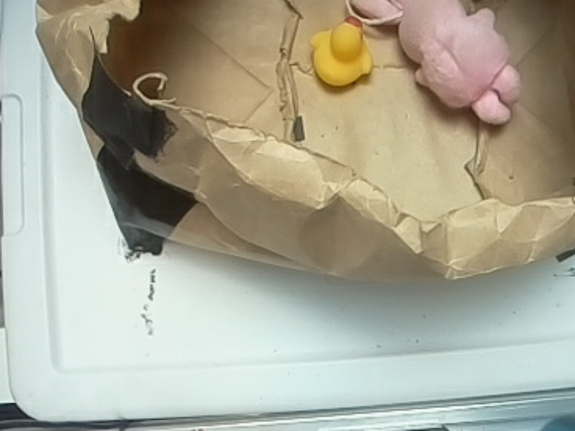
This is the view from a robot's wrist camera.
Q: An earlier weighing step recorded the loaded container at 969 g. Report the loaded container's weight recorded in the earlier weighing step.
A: The loaded container was recorded at 969 g.
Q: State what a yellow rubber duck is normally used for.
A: It is normally used as a bath toy for children.
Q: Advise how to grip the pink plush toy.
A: Grasp its soft body gently
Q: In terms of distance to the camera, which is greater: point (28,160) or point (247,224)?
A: point (28,160)
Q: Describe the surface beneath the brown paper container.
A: A smooth white plastic surface
